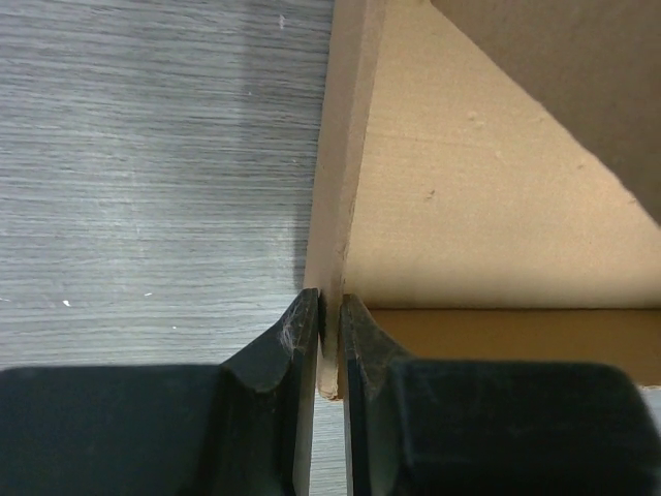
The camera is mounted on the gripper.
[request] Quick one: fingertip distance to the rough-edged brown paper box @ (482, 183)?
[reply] 9.4 centimeters.
